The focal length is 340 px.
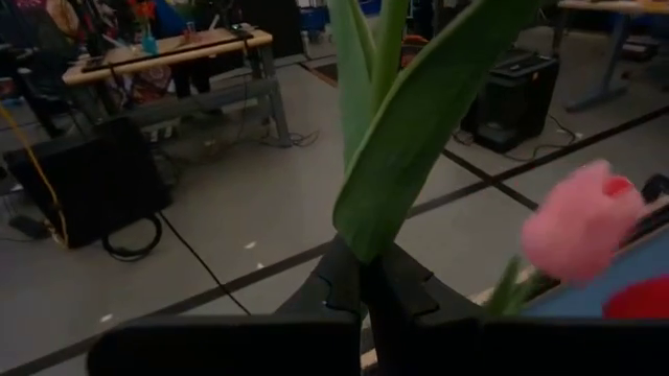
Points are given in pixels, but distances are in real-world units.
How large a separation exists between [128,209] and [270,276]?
1076 mm

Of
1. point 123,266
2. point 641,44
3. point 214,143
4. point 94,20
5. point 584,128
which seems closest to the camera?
point 123,266

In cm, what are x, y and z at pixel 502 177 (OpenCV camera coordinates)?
(105.6, -9.0, 215.0)

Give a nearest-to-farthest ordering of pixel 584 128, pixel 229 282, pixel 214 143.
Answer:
pixel 229 282 < pixel 584 128 < pixel 214 143

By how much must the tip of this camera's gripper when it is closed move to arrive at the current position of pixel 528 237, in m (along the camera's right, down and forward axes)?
(0.071, 0.001, 0.032)

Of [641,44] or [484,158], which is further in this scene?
[641,44]

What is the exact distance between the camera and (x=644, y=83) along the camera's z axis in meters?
3.040

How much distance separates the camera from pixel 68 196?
1814mm

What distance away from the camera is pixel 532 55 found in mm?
2360

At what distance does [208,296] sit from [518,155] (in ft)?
7.040

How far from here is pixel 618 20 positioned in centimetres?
257.1

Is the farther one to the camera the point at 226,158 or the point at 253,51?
the point at 226,158

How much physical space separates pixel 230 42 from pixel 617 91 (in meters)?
3.185

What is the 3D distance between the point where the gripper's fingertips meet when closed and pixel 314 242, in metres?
1.755

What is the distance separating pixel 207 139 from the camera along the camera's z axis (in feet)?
9.794

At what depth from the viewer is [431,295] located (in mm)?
66

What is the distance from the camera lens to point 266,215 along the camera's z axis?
2074 millimetres

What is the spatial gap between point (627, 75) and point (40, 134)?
527.4 cm

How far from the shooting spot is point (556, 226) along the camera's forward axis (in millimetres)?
132

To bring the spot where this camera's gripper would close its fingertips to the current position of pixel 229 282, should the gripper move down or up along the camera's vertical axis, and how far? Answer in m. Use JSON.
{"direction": "down", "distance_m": 0.431}

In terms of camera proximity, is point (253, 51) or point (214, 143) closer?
point (253, 51)

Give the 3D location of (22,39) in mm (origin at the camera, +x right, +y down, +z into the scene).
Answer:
(-2270, -1099, 2426)

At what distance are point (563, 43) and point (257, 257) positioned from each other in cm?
470.6

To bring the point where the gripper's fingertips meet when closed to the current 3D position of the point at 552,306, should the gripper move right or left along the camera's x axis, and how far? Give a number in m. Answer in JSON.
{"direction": "right", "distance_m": 0.269}

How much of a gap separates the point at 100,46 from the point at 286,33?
7.745ft

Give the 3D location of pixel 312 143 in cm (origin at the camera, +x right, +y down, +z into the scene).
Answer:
(-20.6, -39.4, 281.2)

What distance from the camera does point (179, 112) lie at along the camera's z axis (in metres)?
2.488
